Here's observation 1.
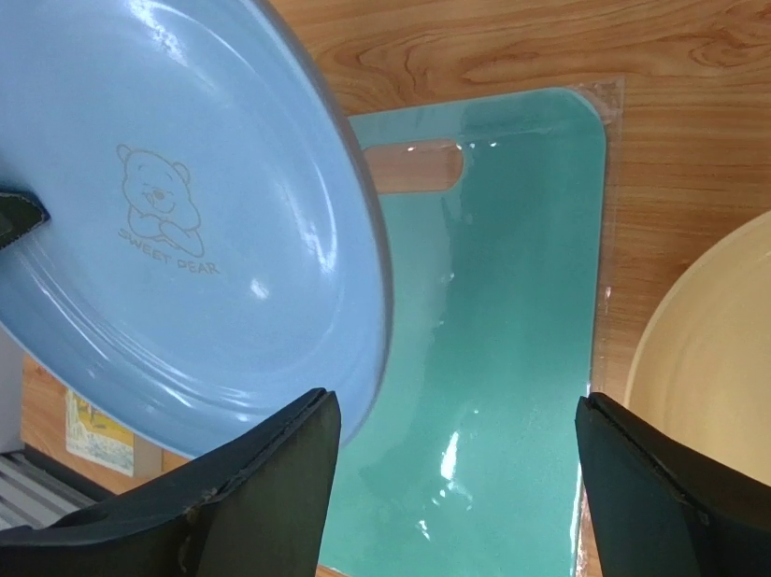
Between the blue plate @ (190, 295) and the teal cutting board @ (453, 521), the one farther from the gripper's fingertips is the teal cutting board.
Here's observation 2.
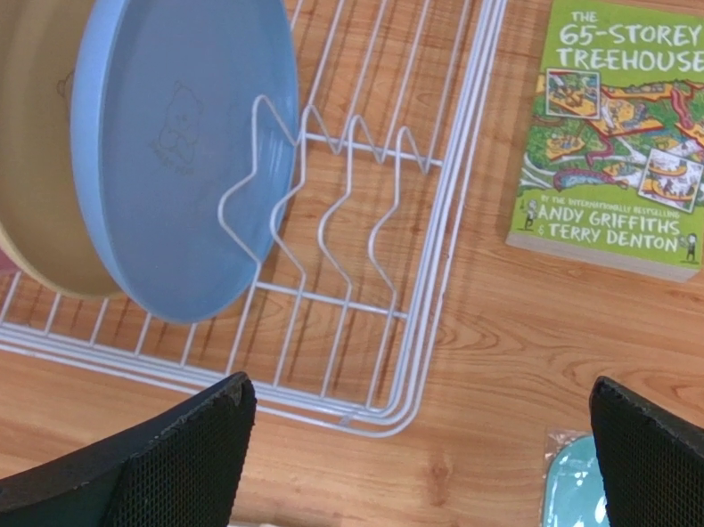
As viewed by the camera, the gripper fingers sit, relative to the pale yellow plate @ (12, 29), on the right.
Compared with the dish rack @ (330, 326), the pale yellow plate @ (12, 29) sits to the left in the photo.
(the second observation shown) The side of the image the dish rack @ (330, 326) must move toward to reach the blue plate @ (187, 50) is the left.
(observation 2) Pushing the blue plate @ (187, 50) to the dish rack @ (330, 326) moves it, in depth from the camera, farther
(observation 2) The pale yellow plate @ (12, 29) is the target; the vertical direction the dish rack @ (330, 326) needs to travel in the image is up.
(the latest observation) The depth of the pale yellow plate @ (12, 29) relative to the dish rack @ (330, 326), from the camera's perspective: closer.
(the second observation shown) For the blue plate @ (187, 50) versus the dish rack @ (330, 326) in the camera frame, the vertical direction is up.
